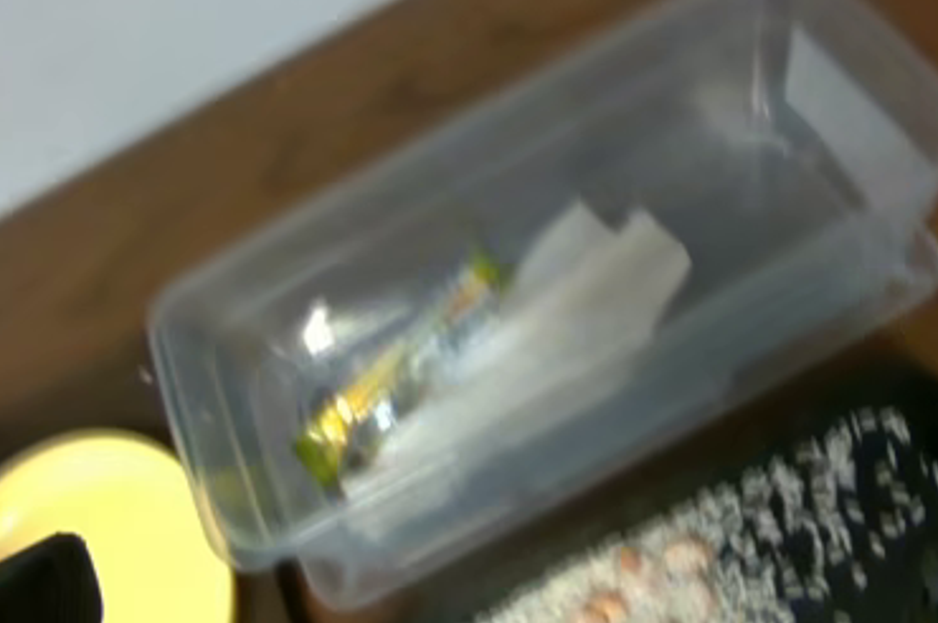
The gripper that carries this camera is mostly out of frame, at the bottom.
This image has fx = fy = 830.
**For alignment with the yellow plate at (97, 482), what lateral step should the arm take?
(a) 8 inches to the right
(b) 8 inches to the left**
b

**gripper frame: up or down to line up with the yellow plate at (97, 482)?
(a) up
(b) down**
b

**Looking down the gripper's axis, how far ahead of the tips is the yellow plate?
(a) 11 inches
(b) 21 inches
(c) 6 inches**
a

